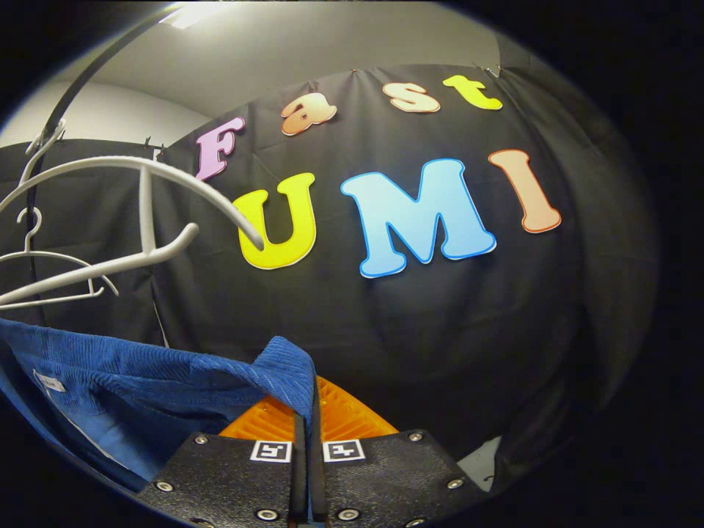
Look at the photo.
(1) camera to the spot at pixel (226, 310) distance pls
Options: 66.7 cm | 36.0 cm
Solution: 66.7 cm
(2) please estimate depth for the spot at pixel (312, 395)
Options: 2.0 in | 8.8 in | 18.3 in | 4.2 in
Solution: 4.2 in
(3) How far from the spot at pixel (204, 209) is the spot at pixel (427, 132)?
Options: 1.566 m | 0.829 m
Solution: 0.829 m
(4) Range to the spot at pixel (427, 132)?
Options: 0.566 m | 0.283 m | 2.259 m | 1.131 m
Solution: 0.566 m
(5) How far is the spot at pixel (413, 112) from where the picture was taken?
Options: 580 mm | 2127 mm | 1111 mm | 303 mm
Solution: 580 mm
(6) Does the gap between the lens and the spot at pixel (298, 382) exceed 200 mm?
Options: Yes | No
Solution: No
